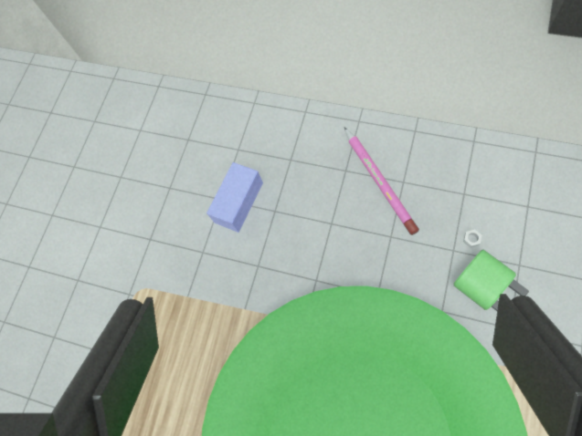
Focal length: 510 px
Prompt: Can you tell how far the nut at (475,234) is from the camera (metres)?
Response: Estimated at 0.430m.

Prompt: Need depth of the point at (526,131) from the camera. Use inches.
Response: Maybe 57.1in.

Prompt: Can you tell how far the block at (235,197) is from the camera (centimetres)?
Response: Approximately 44.6cm.

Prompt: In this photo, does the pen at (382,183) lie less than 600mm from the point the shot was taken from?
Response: Yes.

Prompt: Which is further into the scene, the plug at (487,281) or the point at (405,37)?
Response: The point at (405,37) is further.

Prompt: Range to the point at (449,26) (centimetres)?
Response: It's 160.7cm away.

